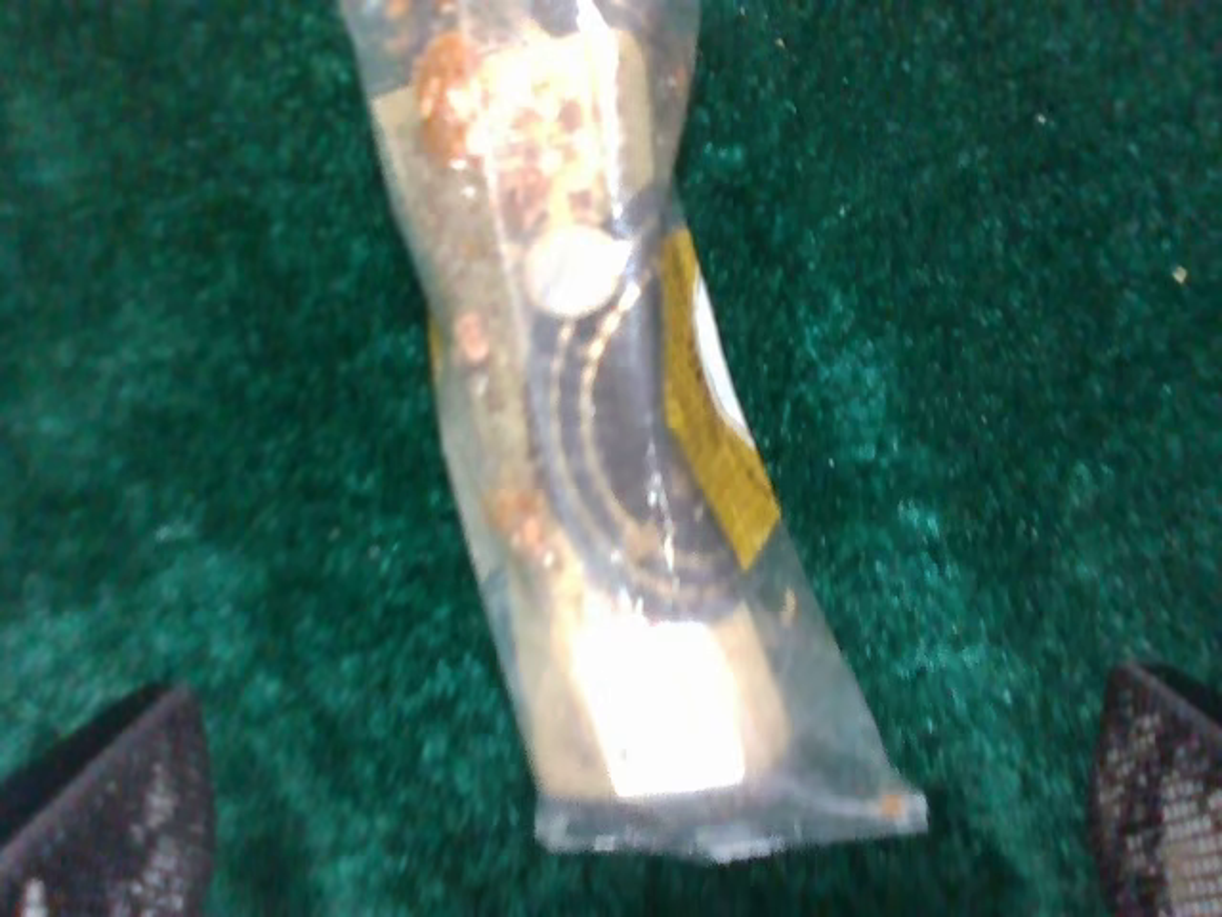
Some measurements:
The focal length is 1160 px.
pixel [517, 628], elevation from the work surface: 2 cm
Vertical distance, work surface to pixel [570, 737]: 2 cm
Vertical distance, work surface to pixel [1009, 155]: 0 cm
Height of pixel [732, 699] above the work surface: 3 cm
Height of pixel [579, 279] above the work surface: 3 cm
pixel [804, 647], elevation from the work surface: 2 cm
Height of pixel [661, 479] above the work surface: 3 cm
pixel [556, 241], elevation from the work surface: 3 cm
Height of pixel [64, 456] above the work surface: 0 cm
